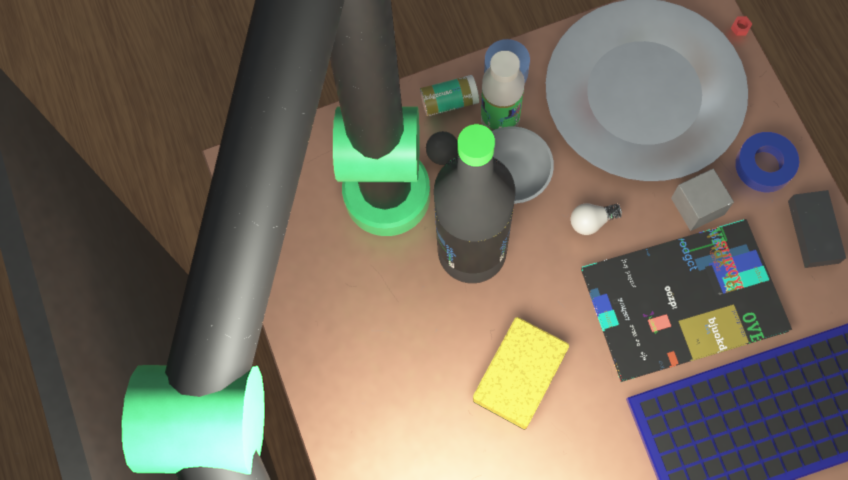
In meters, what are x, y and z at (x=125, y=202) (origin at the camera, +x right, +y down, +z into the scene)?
(-0.535, -0.067, 1.855)

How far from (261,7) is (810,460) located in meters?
0.72

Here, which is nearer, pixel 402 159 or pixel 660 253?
pixel 402 159

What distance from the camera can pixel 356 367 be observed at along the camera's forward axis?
1100 mm

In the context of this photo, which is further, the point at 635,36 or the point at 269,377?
the point at 269,377

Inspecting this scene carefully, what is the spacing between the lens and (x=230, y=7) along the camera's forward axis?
197.0 cm

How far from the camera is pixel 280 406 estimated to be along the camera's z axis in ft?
5.68

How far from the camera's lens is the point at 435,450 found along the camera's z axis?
107.0 centimetres

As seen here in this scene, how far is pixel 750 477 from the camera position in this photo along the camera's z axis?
1035 mm

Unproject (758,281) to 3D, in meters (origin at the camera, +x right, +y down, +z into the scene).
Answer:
(0.356, 0.044, 1.102)

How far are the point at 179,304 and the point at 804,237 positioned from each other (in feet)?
2.59

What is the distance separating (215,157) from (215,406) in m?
0.55

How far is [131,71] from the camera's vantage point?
1935mm

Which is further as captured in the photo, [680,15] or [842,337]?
[680,15]

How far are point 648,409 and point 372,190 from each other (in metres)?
0.36

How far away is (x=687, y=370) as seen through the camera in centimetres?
108.7

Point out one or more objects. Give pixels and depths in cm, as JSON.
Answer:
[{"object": "bottle", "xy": [473, 209], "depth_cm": 92.7}]

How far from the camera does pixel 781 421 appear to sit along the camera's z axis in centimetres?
105.1
